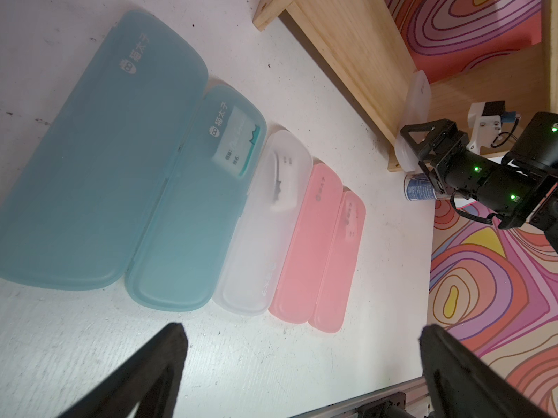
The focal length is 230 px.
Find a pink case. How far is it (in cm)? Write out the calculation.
Position in the image: (295, 299)
Opposite edges: (287, 321), (334, 172)
Span in pixels = sqrt((334 - 287)^2 + (321 - 172)^2) = 156 px
Real span: about 21.6 cm
Distance from the camera = focal length * real span / span in pixels = 230 * 21.6 / 156 = 31.8 cm
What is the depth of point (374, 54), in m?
0.383
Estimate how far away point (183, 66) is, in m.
0.219
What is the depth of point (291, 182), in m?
0.315
